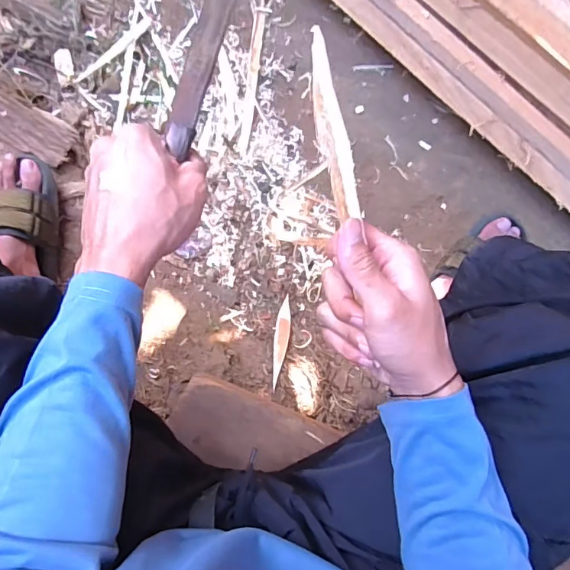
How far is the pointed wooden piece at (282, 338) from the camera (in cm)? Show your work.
Opposite edges: (284, 298), (275, 390)
Physical size ≈ 15.9 cm
Size in the image = √((284 - 275)² + (390 - 298)²) = 92 px
Focal length ≈ 470 px
Depth = focal length · physical size / size in the image = 470 · 15.9 / 92 = 81.2 cm
